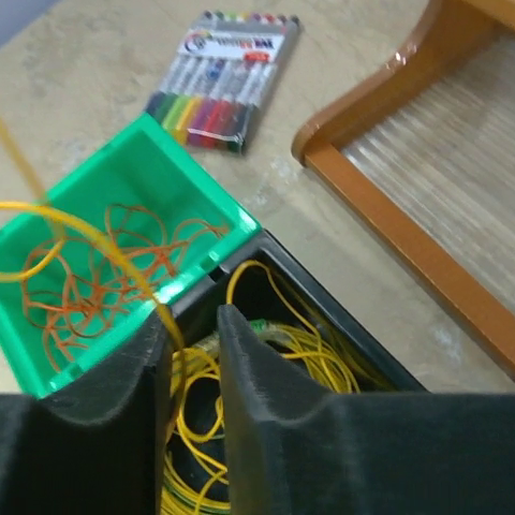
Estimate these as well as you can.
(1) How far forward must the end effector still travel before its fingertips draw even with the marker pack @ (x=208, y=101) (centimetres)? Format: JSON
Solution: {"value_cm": 26.3}
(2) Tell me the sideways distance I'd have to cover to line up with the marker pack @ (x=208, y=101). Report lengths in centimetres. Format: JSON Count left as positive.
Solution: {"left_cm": -0.9}
